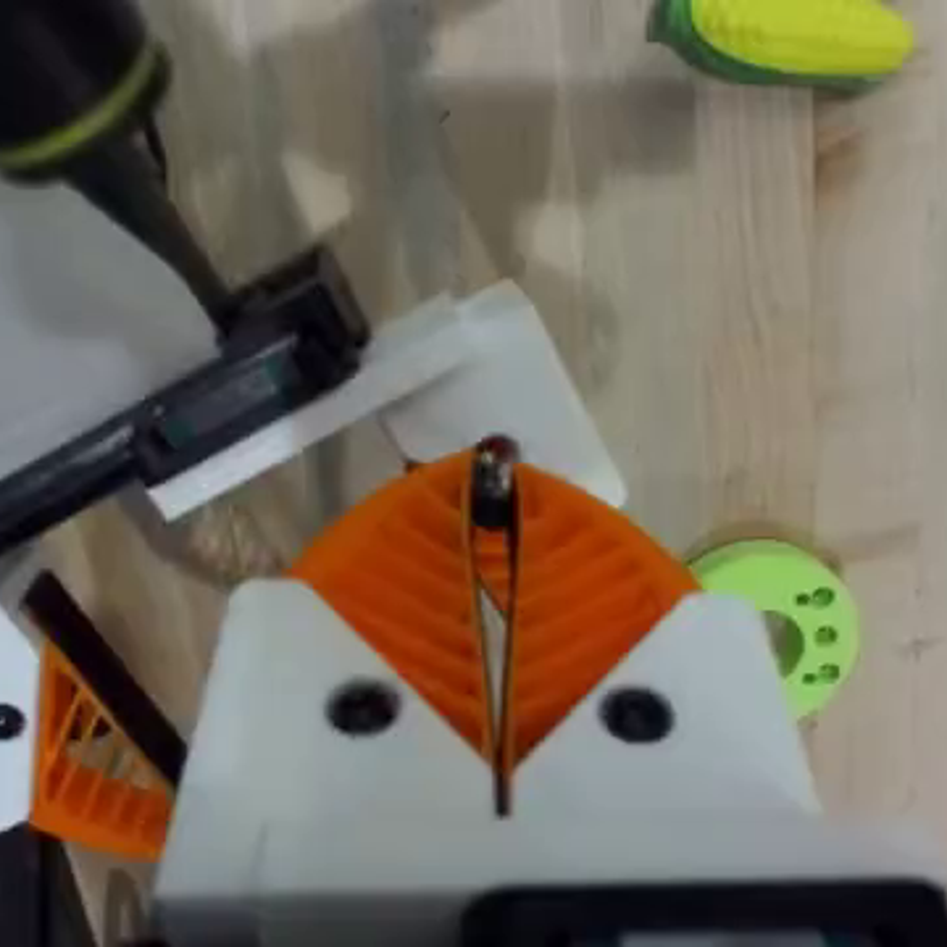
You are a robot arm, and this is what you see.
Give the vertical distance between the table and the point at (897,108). approx. 0.0cm
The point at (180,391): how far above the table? approx. 19.3cm
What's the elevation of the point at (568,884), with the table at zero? approx. 30.7cm
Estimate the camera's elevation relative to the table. approx. 36.8cm
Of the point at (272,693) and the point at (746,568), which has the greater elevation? the point at (272,693)
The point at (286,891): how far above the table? approx. 30.5cm
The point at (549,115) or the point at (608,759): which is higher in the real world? the point at (608,759)
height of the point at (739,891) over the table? approx. 30.9cm
